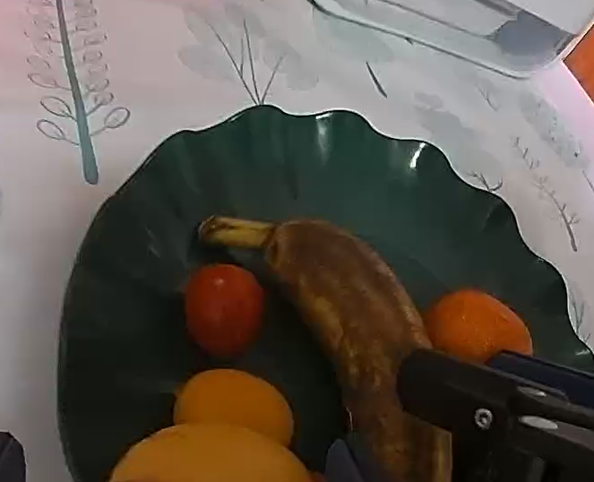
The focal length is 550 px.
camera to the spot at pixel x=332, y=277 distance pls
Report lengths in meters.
Estimated at 0.186 meters.

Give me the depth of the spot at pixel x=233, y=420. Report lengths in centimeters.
I'd say 15.1 centimeters.

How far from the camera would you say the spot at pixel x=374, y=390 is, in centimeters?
I'd estimate 17.0 centimeters.

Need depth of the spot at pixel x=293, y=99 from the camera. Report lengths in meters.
0.292 meters from the camera.

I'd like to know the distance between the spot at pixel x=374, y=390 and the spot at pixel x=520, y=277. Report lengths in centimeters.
My estimate is 13.2 centimeters.

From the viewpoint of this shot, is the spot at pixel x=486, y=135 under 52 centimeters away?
yes

